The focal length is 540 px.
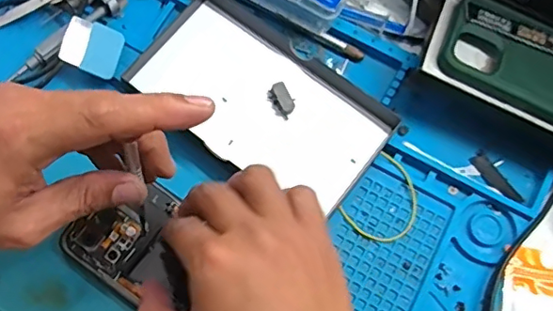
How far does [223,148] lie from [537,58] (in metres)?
0.230

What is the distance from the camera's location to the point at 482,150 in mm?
436

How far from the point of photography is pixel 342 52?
438 millimetres

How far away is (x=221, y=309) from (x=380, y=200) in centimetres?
19.5

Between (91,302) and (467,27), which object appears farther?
(467,27)

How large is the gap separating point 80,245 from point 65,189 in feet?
0.290

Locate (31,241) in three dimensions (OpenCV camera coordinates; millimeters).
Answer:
(-128, 44, 260)

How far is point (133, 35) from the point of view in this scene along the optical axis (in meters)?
0.407

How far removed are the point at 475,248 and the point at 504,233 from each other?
2.5cm

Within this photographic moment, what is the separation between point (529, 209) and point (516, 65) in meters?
0.102

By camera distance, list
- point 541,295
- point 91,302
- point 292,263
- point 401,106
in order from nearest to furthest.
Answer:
point 292,263
point 91,302
point 541,295
point 401,106

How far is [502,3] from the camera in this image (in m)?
0.443

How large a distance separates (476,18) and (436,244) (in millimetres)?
165

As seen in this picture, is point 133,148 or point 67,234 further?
point 67,234

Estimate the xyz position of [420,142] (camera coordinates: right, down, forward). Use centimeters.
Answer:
(10.3, -0.8, 42.5)

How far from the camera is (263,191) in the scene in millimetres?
288

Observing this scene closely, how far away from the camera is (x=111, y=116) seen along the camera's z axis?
23.7cm

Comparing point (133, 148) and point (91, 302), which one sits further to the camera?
point (91, 302)

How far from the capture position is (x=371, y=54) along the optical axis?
43.7cm

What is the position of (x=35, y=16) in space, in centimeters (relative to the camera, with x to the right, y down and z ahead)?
(-18.8, -10.8, 40.0)

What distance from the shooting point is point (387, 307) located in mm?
379

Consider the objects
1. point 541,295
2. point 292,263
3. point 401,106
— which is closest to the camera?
point 292,263

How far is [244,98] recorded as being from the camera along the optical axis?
402mm
